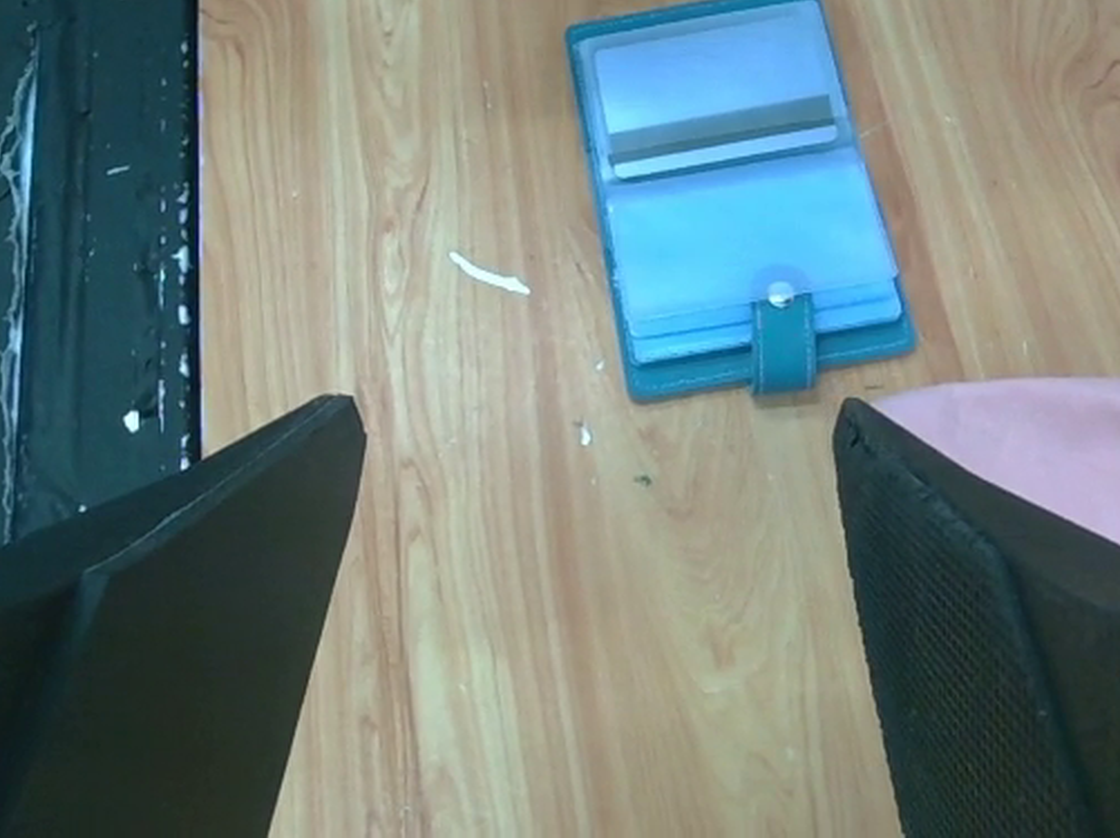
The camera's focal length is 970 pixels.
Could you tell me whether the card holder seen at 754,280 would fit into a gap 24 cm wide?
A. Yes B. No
A
